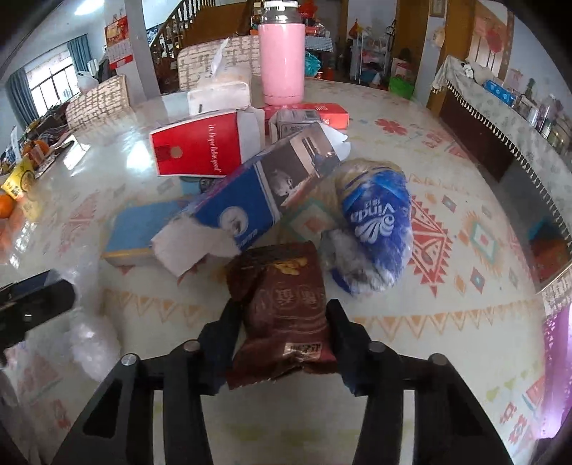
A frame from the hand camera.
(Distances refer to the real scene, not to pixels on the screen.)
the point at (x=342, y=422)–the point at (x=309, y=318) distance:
7.2 cm
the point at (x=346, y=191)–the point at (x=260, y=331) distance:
9.9 cm
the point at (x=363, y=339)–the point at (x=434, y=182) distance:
21.8 cm
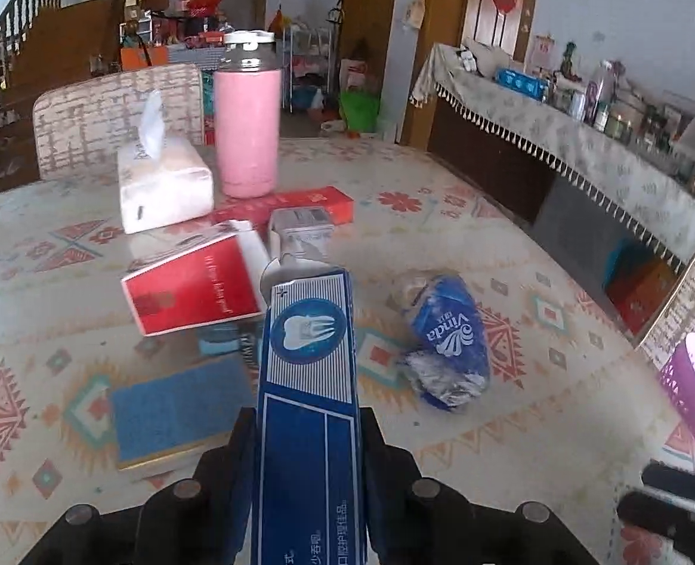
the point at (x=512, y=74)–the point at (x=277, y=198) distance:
126.8 cm
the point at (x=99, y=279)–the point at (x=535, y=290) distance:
41.4 cm
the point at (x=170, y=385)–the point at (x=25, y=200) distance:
45.1 cm
